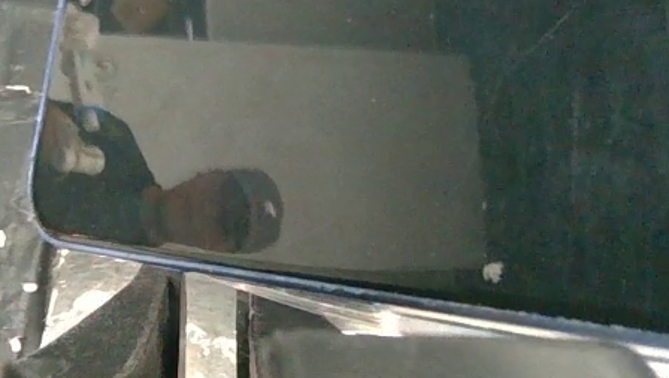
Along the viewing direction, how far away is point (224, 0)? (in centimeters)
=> 8.0cm.
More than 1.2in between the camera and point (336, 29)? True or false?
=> True.
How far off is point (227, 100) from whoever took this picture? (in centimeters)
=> 7.9cm.
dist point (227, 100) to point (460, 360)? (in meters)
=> 0.051m.
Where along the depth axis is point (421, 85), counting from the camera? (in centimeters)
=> 6.9cm.
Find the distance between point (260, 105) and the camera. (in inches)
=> 3.0in.
